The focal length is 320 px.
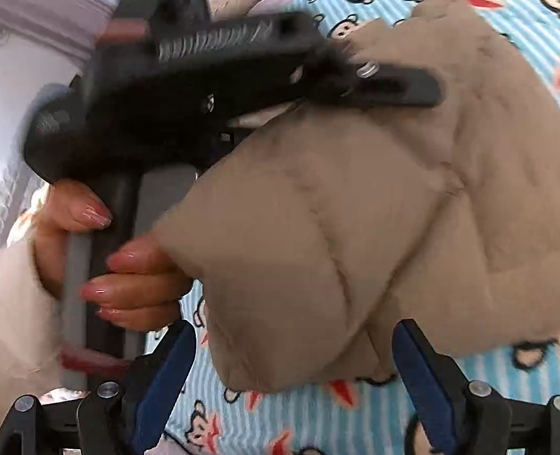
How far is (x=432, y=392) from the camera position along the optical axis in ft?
0.24

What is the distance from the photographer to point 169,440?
335mm

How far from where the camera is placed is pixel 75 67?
179.7 centimetres

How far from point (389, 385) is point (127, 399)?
18.1cm

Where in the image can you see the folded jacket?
[405,225]

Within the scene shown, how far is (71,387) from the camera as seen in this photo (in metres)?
0.10

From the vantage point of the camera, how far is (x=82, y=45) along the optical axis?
1658 millimetres

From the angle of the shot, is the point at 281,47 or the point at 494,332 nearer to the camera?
the point at 281,47

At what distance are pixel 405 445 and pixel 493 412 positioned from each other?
0.500 ft

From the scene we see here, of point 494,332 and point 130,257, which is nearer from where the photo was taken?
point 130,257

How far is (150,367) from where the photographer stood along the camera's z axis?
0.266 feet

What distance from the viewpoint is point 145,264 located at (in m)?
0.11

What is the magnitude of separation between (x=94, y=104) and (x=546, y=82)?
32.2 cm

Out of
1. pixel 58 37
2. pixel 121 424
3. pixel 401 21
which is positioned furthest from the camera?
pixel 58 37

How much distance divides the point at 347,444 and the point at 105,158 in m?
0.23

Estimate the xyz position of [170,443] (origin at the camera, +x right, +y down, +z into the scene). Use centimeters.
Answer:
(-14.9, 28.3, 33.4)

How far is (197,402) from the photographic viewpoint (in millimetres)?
323

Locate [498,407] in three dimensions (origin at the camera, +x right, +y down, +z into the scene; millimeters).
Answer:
(55, 45, 57)
